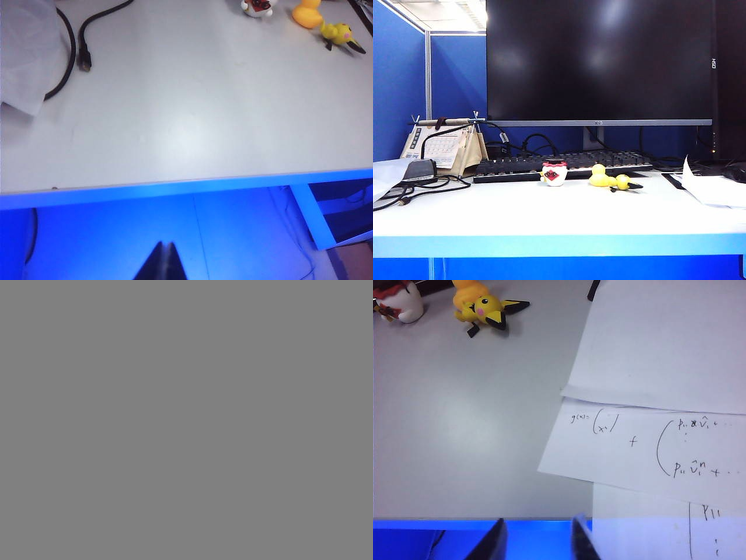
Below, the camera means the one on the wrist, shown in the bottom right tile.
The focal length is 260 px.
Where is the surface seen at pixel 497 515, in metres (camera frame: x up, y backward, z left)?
(-0.061, -0.169, 0.042)

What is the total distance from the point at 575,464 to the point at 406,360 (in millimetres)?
248

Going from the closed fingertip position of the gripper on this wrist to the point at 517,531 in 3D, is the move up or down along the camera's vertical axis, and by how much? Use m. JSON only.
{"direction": "down", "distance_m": 0.032}

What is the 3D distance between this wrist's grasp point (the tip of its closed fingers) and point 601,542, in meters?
0.065

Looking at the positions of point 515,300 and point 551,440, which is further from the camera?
point 515,300

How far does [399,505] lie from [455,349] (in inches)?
6.77

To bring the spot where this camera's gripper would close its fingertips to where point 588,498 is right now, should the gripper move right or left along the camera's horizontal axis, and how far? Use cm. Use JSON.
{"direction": "right", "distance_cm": 2.5}

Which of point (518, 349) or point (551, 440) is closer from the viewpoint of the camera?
point (551, 440)

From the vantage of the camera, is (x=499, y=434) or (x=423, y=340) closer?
(x=499, y=434)

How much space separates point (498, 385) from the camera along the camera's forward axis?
0.241 meters

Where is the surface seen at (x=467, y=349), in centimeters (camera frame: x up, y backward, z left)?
(7.6, -28.8, 10.3)

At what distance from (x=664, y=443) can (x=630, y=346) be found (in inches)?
3.78

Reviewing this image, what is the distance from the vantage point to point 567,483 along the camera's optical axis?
17.0 centimetres

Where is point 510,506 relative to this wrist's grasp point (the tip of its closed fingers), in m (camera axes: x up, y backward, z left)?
(-0.018, -0.074, 0.024)

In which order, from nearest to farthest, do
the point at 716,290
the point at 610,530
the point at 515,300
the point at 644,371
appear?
the point at 610,530
the point at 644,371
the point at 716,290
the point at 515,300

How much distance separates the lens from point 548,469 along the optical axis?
179 millimetres

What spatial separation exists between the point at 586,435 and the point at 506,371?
0.110 m

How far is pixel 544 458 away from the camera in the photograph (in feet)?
0.605

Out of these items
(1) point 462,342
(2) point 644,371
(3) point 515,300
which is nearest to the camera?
(2) point 644,371

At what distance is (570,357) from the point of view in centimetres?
23.9

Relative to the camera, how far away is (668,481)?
0.155 meters

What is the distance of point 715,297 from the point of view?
0.768 feet

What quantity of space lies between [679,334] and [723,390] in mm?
65

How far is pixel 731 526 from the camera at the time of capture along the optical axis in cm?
13.4

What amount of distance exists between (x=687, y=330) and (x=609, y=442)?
0.121m

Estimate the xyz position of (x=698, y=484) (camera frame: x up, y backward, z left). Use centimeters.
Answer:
(-3.7, -14.9, -7.6)

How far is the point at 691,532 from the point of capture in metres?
0.137
